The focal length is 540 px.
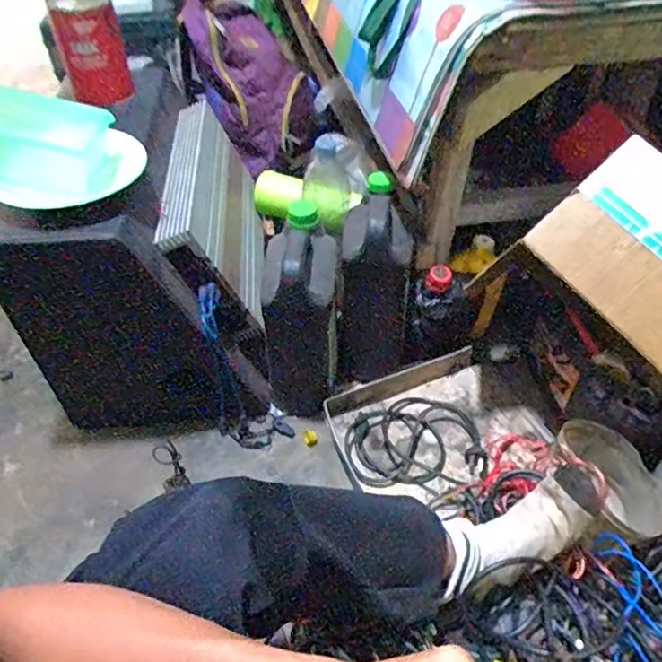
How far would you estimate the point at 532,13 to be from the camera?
2.081 ft

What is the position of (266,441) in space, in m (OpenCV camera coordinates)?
(-0.111, 0.191, 0.932)

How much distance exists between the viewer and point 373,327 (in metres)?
0.916

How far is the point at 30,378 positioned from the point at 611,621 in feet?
3.414

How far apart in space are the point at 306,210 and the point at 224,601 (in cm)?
59.0

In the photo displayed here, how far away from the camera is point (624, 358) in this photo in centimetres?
79.5

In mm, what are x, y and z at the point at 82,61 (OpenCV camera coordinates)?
(-432, -468, 936)

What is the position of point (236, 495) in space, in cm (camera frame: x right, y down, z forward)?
(-8.2, 14.2, 46.7)

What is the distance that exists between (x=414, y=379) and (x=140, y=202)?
0.548 metres

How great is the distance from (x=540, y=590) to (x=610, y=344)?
0.367 m

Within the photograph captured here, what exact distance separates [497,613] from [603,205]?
1.800ft

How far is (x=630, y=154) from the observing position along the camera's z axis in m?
0.694

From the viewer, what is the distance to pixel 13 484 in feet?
2.907

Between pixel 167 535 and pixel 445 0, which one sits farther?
pixel 445 0

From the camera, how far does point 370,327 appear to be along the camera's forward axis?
0.914 m

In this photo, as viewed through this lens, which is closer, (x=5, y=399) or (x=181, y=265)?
(x=181, y=265)

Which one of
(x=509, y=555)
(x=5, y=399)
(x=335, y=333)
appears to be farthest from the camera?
(x=5, y=399)

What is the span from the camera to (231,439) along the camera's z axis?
3.067 feet

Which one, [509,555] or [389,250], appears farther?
[389,250]

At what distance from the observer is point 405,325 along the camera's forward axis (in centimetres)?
92.9

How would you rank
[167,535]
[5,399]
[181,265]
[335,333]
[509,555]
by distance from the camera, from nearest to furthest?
1. [167,535]
2. [509,555]
3. [181,265]
4. [335,333]
5. [5,399]

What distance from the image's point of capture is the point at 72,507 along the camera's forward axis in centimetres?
84.9

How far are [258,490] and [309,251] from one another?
1.331 feet
